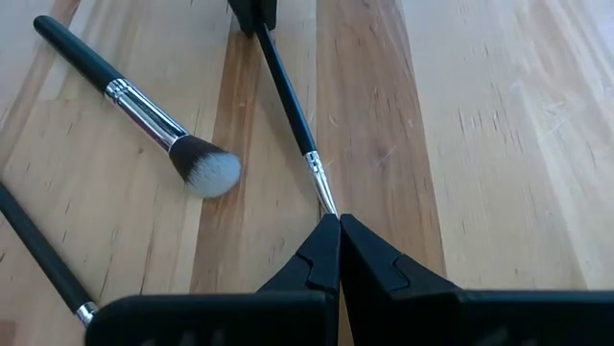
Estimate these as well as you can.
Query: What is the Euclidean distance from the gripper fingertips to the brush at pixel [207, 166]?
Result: 5.2 cm
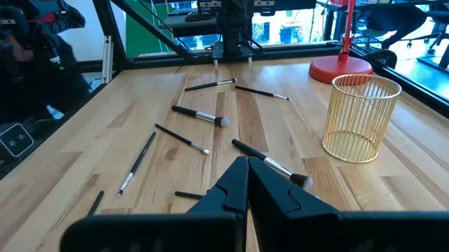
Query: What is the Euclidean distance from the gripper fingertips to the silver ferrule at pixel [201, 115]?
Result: 34.2 cm
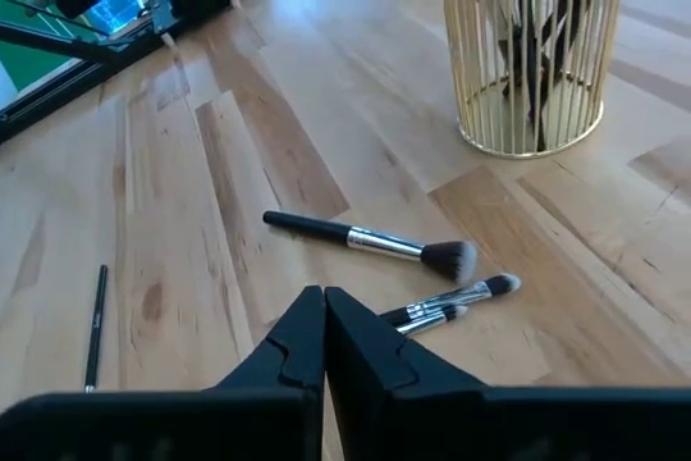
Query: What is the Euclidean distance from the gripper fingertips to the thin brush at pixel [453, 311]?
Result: 11.8 cm
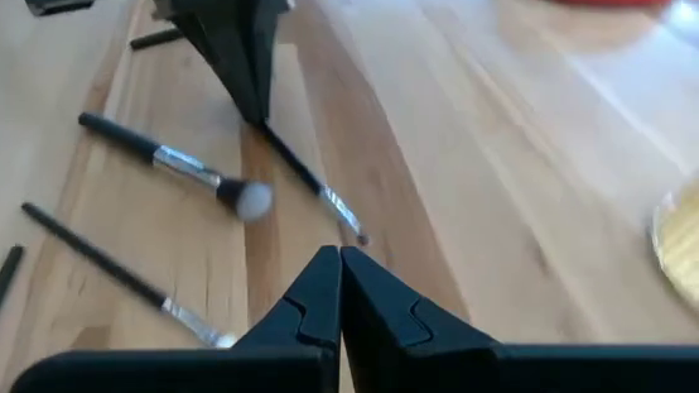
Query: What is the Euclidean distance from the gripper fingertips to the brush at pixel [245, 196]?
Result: 10.2 cm
